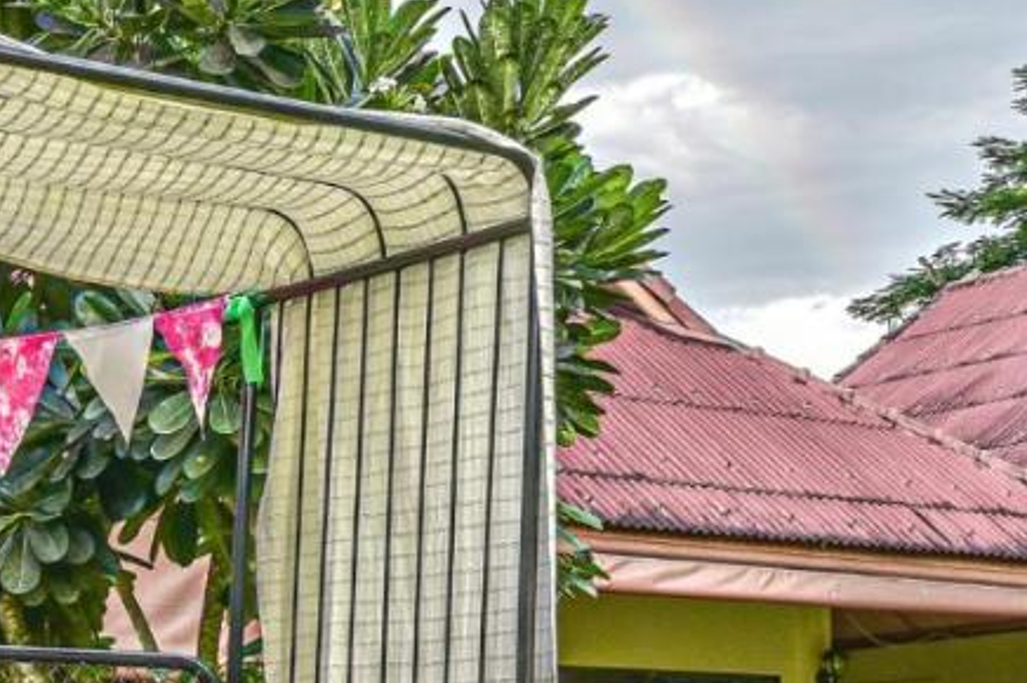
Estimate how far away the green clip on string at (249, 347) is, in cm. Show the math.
Edges: (240, 294), (260, 387)
Real span ≈ 24.0 cm
Span in the image = √((260 − 240)² + (387 − 294)²) = 95 px
Focal length ≈ 2570 px
Distance = focal length × real span / span in the image = 2570 × 24.0 / 95 = 649.3 cm
